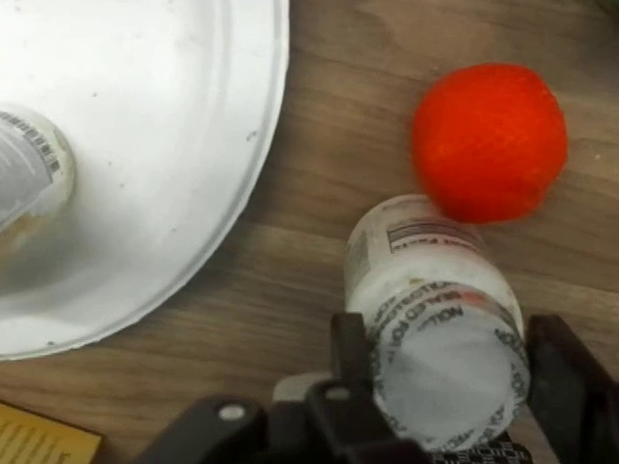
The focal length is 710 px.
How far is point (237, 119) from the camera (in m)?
0.206
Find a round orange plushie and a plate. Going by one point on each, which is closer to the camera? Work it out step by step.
Round orange plushie: at (486, 126), depth ~ 18.5 cm
Plate: at (95, 15), depth ~ 21.3 cm
Comparison: 18.5 < 21.3
Closer: round orange plushie
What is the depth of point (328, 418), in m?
0.117
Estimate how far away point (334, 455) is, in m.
0.104
